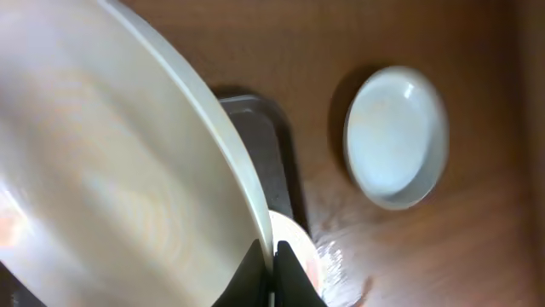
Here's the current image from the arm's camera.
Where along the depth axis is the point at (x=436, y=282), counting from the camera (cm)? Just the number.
43.6
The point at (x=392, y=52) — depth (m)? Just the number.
0.409
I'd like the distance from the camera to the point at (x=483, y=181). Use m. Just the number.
0.496
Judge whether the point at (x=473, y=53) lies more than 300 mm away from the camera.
yes
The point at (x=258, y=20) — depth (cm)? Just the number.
31.9
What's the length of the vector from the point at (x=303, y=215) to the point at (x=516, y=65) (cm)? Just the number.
57.2
